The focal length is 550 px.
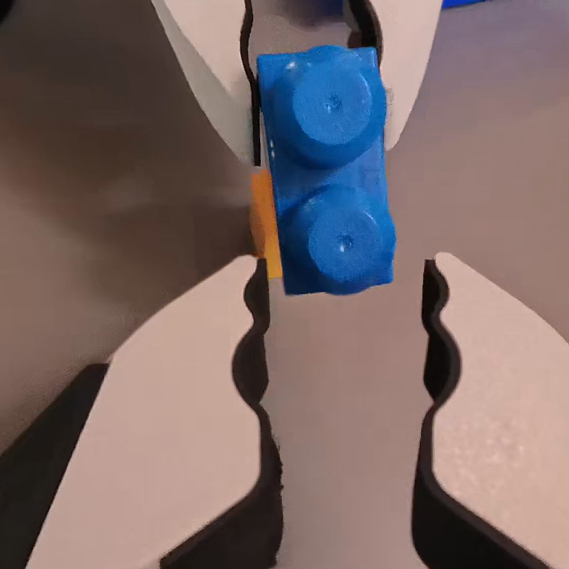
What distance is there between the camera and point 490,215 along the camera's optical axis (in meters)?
0.279

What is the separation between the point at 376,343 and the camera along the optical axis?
243 mm

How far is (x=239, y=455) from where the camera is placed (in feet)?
0.253

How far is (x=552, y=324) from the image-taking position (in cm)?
25.3

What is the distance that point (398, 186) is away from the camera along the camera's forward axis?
0.284m

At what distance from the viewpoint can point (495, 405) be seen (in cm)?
8.1

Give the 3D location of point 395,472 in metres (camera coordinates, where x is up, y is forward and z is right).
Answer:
(-0.077, 0.219, 0.047)

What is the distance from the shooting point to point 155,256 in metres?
0.256

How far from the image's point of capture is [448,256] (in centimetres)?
12.0

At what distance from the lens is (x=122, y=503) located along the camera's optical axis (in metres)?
0.072
